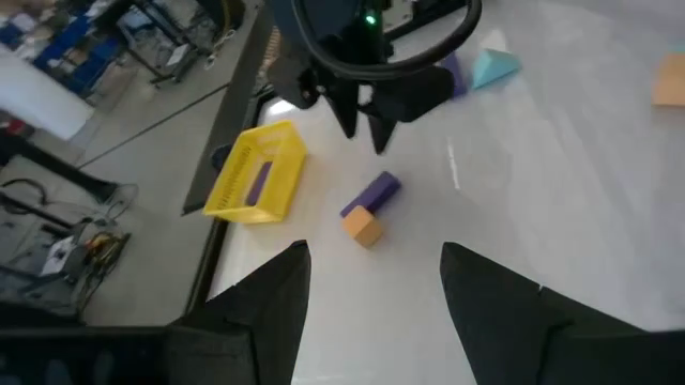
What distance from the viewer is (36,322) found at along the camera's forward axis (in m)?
1.98

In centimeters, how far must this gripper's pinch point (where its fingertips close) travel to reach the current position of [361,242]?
25.9

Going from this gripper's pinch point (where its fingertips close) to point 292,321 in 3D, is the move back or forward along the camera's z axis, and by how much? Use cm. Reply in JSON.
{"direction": "back", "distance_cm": 2.5}

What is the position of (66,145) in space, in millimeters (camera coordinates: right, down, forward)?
(-3952, -702, 4862)

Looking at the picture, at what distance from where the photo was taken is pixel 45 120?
4.37 m

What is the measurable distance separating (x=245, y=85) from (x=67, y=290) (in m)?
2.14

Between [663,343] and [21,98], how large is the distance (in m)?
5.83

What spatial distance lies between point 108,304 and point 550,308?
2828 mm

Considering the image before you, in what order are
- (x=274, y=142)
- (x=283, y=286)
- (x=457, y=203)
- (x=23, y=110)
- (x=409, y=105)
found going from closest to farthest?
(x=283, y=286)
(x=409, y=105)
(x=457, y=203)
(x=274, y=142)
(x=23, y=110)

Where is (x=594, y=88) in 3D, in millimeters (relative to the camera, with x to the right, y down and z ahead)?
(245, -105, 337)

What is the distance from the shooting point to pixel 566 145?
0.32 meters

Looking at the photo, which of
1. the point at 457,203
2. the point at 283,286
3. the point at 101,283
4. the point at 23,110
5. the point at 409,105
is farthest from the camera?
the point at 23,110

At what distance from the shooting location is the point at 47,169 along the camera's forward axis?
2.94 m

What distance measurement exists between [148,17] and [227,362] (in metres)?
4.91

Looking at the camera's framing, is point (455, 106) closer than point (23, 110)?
Yes

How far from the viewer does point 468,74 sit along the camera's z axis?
0.44m

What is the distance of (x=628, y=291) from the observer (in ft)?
0.79

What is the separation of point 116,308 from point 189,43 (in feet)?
10.46

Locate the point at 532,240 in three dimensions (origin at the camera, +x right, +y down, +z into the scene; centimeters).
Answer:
(15.8, 3.8, 29.2)

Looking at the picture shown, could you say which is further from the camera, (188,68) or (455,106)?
(188,68)

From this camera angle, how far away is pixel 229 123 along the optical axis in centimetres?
277.1

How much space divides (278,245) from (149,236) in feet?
7.97

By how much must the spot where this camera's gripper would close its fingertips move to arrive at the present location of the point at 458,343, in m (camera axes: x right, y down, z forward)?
(0.081, 0.101, 0.169)

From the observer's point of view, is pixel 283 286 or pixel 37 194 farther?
pixel 37 194

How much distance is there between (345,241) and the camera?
399mm

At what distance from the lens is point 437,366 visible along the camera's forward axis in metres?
0.28

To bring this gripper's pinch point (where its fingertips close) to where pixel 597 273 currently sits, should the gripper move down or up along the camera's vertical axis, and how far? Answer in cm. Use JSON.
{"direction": "down", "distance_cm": 3.9}
